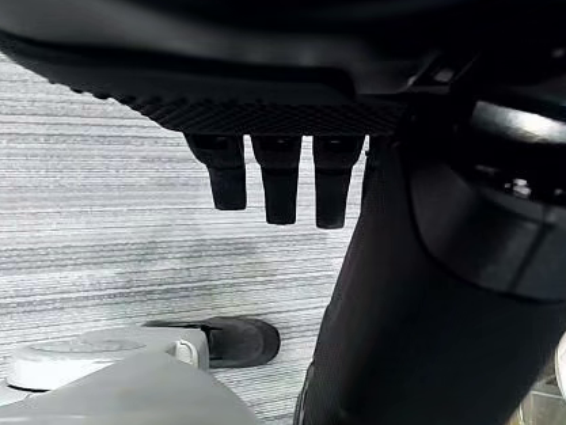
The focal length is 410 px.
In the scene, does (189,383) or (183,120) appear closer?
(183,120)

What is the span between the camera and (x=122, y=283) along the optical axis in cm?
54.2

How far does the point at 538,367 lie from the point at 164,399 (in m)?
0.12

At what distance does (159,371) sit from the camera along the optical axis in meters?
0.19

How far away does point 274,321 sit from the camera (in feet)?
1.86

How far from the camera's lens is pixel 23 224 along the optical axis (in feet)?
1.75

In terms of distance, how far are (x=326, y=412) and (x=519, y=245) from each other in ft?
0.16

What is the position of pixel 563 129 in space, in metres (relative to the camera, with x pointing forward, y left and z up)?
(0.054, -0.039, 0.012)

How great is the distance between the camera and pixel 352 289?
64mm

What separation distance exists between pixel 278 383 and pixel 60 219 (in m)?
0.35

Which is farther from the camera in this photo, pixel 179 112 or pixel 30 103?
pixel 30 103

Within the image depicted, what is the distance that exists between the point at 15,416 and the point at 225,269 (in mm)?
455

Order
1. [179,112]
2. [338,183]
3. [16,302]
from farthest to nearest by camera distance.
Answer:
1. [16,302]
2. [338,183]
3. [179,112]

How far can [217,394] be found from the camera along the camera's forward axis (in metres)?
0.14

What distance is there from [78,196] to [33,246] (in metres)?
0.08

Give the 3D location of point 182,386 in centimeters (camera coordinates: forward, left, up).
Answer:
(16.0, 3.7, -6.6)

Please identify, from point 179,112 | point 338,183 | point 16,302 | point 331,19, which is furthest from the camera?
point 16,302

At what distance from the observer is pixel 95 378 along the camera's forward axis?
16.8cm

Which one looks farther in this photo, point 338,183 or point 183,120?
point 338,183

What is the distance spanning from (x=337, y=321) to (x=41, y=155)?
577mm

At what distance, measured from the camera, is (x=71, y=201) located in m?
0.55

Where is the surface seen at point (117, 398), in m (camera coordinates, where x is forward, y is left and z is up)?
(0.136, 0.052, -0.059)

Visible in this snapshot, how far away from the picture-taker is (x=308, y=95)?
0.06m
